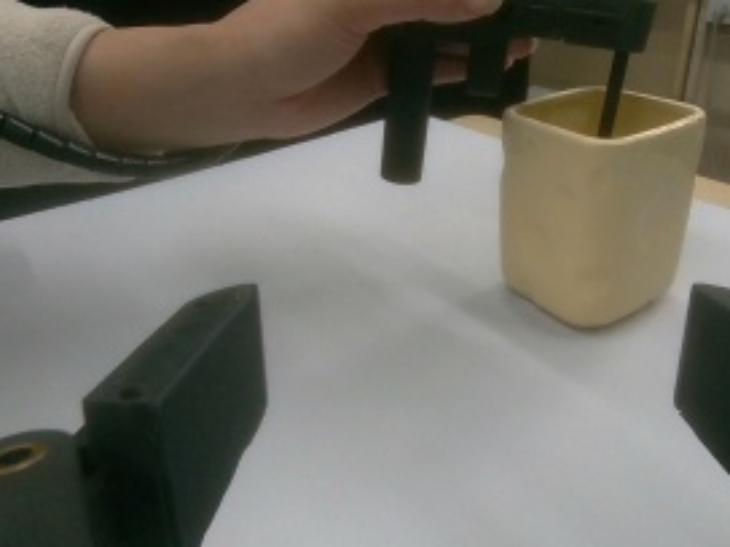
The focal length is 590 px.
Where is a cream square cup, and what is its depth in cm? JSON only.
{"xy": [594, 191], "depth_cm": 27.6}
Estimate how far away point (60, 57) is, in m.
0.278
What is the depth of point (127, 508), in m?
0.066
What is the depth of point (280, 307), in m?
0.362
